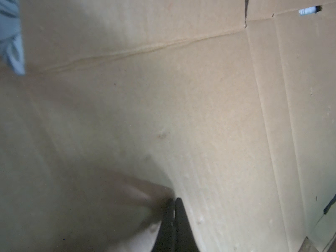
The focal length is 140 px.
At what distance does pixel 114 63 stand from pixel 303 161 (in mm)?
232

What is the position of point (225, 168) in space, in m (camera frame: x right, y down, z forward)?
(0.048, 0.033, 0.115)

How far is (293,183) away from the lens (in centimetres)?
16.3

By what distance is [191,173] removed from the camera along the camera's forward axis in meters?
0.10

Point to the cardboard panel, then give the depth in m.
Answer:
[190,98], 0.100 m

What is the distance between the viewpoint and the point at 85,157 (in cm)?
7.6

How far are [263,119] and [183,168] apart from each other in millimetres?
93

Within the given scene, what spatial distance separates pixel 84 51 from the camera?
0.07 meters

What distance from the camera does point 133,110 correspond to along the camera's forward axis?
8.5 cm

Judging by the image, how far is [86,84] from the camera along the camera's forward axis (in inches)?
2.91

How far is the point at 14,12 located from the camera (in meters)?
0.06

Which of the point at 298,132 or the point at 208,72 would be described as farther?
the point at 298,132

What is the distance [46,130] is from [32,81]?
0.02 meters

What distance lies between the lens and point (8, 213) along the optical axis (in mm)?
64

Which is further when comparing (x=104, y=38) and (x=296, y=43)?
(x=296, y=43)

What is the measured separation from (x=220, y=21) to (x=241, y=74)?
4.2cm

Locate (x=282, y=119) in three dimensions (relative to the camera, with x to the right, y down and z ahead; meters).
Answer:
(0.124, -0.006, 0.147)

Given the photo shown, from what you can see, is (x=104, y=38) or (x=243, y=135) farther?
(x=243, y=135)
